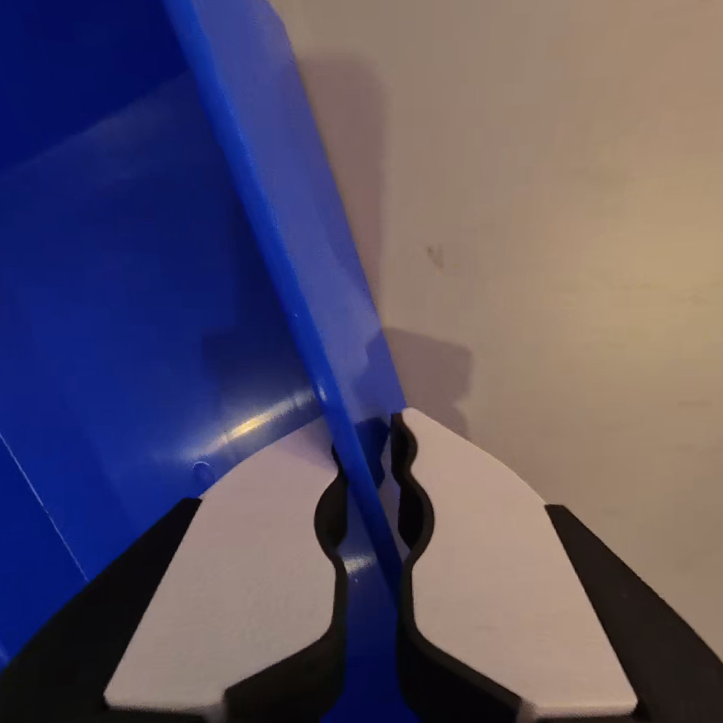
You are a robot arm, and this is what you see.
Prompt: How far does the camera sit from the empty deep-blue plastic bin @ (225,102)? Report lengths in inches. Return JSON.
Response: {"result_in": 4}

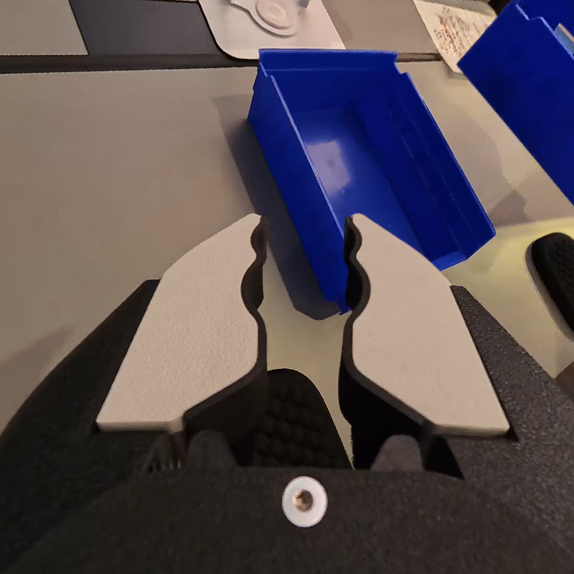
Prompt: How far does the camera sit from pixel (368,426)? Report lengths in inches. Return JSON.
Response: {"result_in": 3}

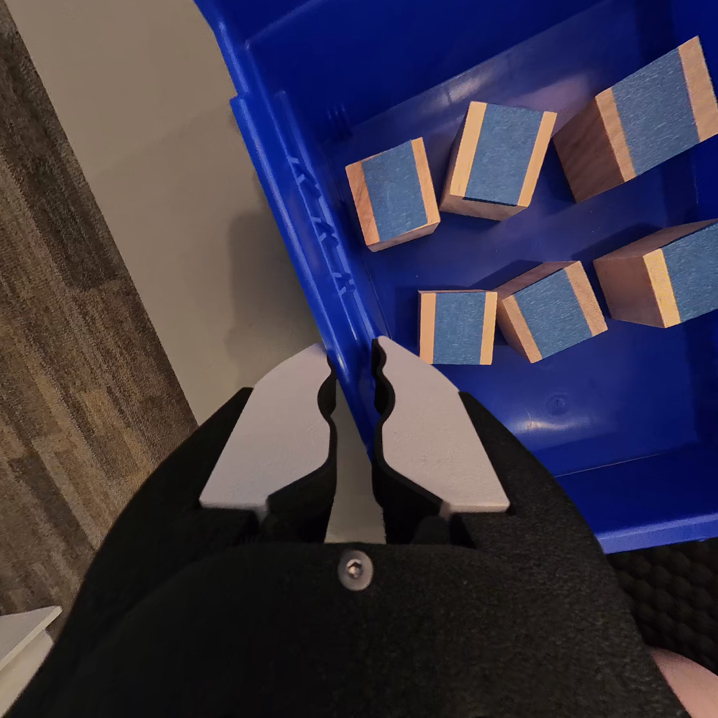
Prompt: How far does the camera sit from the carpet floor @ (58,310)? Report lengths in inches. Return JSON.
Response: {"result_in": 42}

